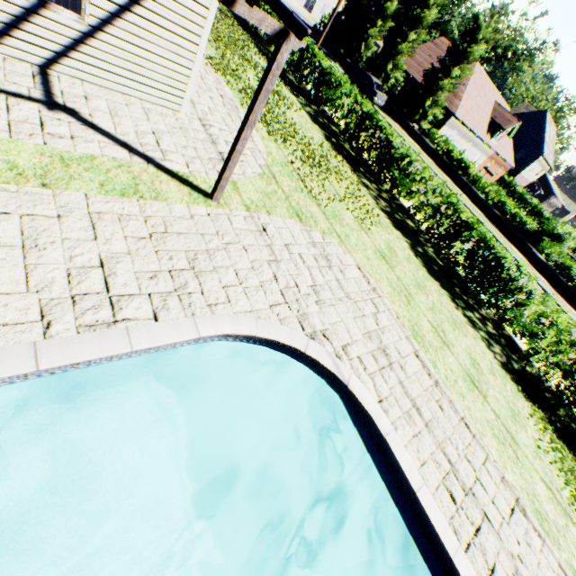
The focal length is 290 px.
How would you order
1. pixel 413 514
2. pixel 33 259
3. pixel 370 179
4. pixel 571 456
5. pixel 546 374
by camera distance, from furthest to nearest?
1. pixel 370 179
2. pixel 546 374
3. pixel 571 456
4. pixel 413 514
5. pixel 33 259

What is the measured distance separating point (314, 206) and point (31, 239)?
6.34m

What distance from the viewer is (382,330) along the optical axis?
638 centimetres

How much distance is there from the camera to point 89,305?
3451 millimetres

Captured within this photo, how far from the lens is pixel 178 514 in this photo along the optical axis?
5.03m

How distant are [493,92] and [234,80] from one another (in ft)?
132

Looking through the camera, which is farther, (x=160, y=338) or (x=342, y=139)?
(x=342, y=139)

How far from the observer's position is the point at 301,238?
6.86 m

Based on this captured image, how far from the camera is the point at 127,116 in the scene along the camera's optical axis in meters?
6.02

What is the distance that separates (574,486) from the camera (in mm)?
6766

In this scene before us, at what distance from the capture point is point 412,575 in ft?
14.8

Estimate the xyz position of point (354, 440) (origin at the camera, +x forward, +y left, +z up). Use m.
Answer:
(5.14, -1.18, -2.72)

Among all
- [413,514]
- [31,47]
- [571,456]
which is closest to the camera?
[413,514]

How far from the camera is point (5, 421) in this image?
3.63 m

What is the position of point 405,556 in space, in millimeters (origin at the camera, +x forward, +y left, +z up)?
(4574, -1865, -4267)

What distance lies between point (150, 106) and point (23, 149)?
11.1 feet

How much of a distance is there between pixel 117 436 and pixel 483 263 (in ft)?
37.2

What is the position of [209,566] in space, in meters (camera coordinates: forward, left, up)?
(4.86, 1.33, -4.70)

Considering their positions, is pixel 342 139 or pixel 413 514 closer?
pixel 413 514

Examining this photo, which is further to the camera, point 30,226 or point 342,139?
point 342,139

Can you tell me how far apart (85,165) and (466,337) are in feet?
32.7

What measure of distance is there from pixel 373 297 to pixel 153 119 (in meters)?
6.53

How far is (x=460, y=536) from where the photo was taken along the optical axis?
432cm
